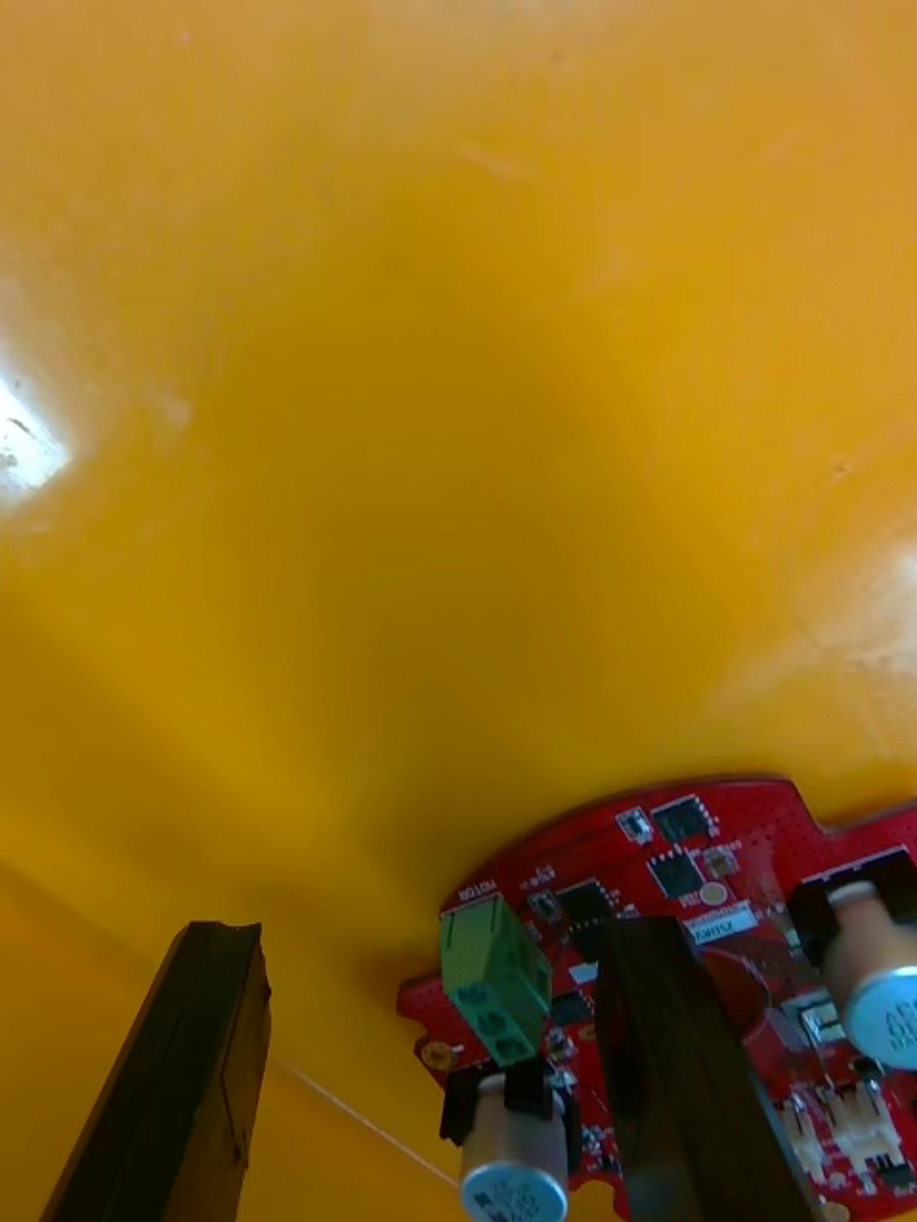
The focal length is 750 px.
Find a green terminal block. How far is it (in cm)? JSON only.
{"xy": [486, 961], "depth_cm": 10.0}
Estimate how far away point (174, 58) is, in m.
0.064
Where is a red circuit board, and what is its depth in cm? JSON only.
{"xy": [740, 860], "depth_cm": 9.9}
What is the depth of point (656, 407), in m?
0.076
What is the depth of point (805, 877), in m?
0.100
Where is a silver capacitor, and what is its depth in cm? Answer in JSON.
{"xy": [507, 1165], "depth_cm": 10.8}
